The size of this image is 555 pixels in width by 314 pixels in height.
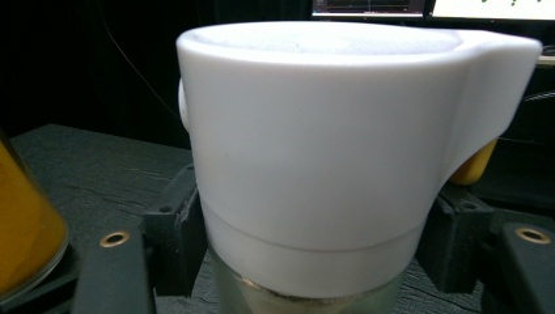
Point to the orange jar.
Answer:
[26,221]

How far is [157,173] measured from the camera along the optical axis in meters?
0.233

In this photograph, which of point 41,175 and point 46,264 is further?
point 41,175

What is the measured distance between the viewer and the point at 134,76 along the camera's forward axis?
118.8cm

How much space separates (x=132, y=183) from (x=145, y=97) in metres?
1.150

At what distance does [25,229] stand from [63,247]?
0.083 feet

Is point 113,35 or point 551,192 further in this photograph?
point 113,35

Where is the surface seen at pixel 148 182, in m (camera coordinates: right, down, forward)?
(-0.100, 0.020, 0.221)

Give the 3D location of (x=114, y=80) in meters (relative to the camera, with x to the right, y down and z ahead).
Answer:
(-0.670, -0.315, 1.166)

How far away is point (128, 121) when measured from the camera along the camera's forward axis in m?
1.262

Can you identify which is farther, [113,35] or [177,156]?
[113,35]

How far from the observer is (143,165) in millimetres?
242

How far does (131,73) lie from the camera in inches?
46.46

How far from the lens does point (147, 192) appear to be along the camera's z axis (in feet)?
0.690

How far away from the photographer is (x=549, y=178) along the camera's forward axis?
0.957 m

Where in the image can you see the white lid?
(313, 131)

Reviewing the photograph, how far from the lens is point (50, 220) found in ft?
0.481

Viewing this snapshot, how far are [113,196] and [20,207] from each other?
0.075 m
